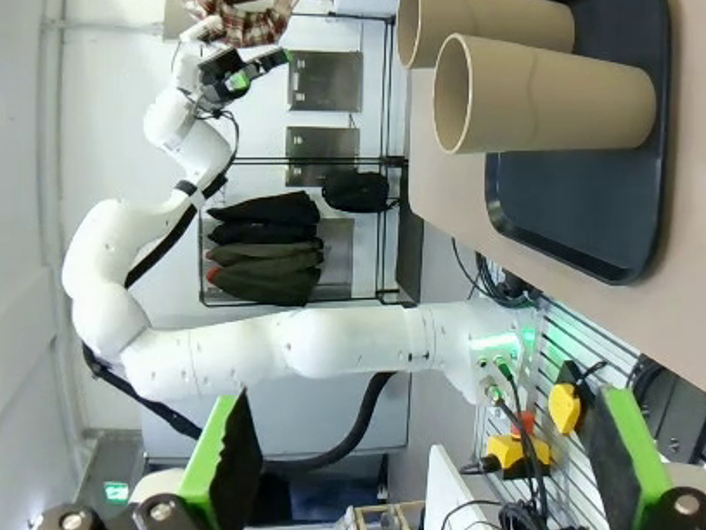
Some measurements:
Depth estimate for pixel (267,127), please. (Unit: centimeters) Somewhere near 417.8 centimeters.
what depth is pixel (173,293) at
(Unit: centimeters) Depth: 442.8 centimeters.
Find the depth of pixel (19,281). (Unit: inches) That's 138.4 inches.
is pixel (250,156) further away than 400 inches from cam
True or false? false
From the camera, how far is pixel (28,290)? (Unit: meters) Pixel (28,290) sits about 3.645 meters away.
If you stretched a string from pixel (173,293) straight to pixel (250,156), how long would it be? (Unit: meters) Roughly 1.140 meters in a straight line.
